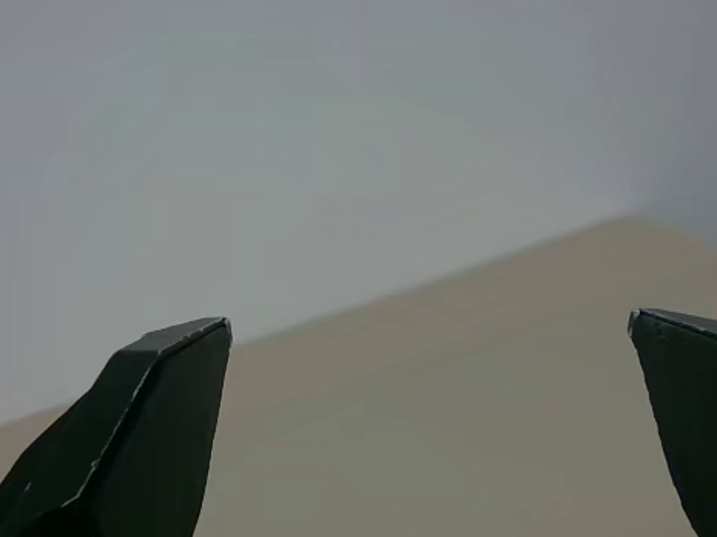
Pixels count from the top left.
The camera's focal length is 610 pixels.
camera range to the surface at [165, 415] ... 0.07 metres.
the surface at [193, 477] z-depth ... 0.09 metres.
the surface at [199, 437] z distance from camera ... 0.09 metres.
